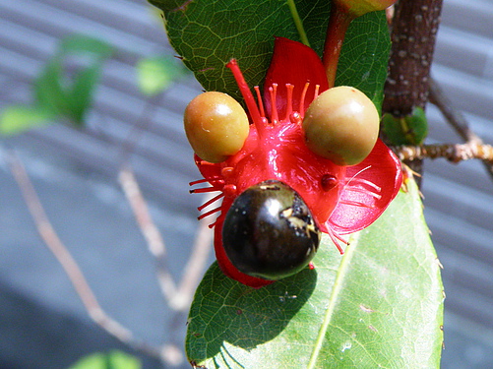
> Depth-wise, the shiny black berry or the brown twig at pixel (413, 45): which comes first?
the shiny black berry
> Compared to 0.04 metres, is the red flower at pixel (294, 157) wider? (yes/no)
no
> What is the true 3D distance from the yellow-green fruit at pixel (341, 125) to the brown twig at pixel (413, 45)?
0.03 metres
